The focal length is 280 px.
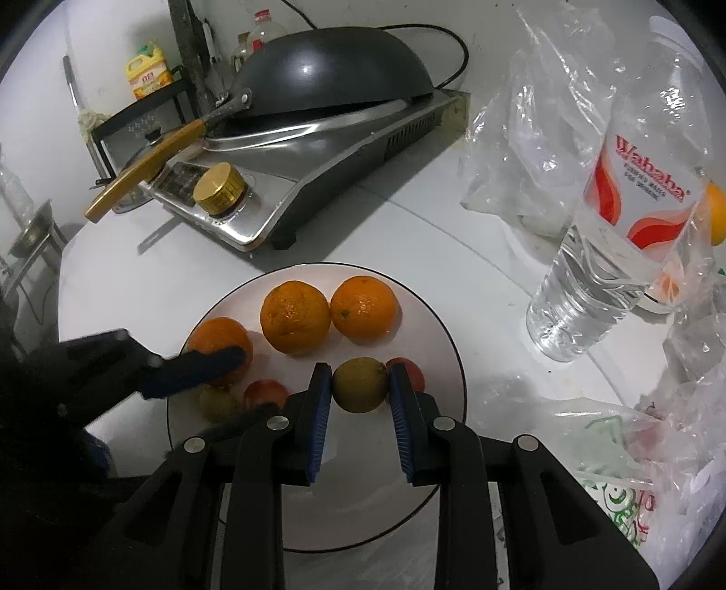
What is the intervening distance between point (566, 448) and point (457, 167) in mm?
338

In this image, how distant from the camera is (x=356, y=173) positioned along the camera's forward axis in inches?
10.75

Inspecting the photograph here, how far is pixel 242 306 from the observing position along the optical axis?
0.185 metres

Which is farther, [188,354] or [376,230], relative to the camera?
[376,230]

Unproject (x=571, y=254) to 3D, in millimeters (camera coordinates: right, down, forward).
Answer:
(117, -23, 119)

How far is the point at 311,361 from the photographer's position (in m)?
0.174

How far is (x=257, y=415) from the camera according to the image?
11.2cm

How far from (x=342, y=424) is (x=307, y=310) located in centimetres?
6.8

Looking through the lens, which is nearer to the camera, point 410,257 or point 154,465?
point 154,465

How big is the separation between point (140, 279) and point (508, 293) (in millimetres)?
385

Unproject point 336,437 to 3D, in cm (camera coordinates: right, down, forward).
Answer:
(-1.3, 8.0, 14.5)

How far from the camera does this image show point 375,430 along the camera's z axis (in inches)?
5.72

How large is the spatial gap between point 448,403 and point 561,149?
18.3cm

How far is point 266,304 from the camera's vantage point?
160 millimetres

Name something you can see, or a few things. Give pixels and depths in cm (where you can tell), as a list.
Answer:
- black wok (326, 81): 23.3 cm
- water bottle (608, 240)
- orange (717, 213)
- printed bag (617, 472)
- white plate (449, 345): 14.5 cm
- yellow-green fruit (218, 401): 14.1 cm

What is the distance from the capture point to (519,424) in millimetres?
141

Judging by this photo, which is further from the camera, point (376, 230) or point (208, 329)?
point (376, 230)

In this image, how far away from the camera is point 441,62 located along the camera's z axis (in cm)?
33.4
